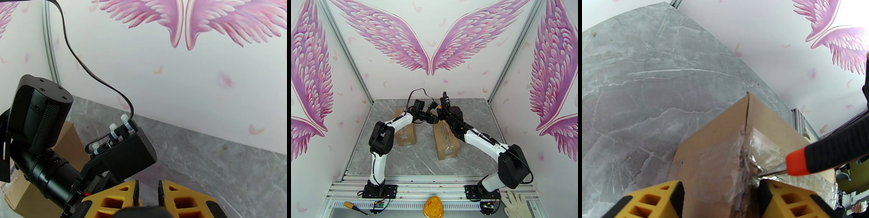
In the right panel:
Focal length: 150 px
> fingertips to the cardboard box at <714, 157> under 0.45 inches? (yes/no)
no
